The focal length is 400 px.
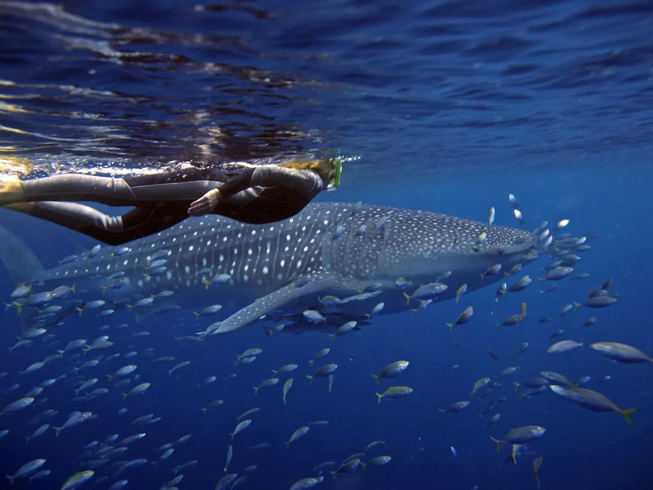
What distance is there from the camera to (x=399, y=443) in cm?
1794

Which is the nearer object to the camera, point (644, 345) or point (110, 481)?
point (110, 481)

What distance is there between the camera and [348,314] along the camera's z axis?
23.9 ft

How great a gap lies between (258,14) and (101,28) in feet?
5.80

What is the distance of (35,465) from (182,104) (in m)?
7.45

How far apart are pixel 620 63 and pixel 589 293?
4.72 meters

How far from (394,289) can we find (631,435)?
60.7ft

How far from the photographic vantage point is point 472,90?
8.85 m

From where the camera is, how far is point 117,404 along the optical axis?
22.0m

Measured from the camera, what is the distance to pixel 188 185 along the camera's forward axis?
482 centimetres

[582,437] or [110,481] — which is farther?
[582,437]

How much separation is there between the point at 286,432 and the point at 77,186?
16489mm

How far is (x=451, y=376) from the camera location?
30822mm

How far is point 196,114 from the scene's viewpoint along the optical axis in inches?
296

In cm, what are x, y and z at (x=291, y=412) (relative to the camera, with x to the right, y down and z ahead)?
(-175, 844, 2018)

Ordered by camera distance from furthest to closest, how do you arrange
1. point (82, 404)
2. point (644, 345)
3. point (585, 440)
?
point (644, 345) > point (82, 404) > point (585, 440)

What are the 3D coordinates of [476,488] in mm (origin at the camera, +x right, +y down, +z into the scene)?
(3979, 6480, 10773)

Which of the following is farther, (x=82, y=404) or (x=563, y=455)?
(x=82, y=404)

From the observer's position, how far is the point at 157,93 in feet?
21.2

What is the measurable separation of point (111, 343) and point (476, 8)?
9.45m

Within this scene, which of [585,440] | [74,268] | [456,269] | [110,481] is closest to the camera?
[456,269]

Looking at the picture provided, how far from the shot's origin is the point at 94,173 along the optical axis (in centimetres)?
1201

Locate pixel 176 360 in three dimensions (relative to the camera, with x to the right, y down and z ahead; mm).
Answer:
(-12743, 9831, 33728)
